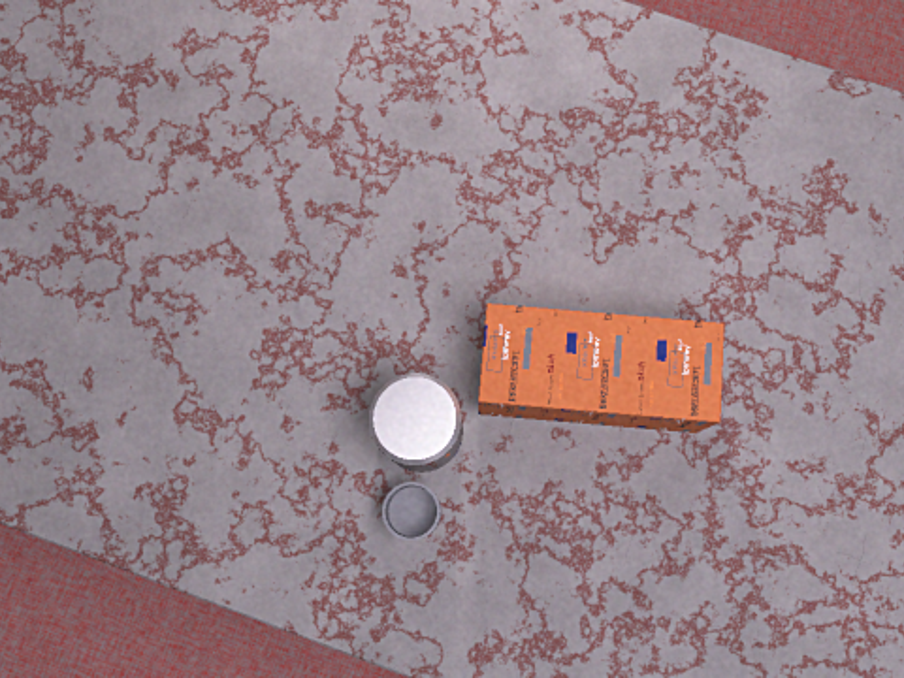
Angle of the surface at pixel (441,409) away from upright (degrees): 90
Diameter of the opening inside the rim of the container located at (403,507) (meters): 0.04
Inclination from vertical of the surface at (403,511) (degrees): 90
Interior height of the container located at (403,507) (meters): 0.03
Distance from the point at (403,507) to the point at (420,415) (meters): 0.13
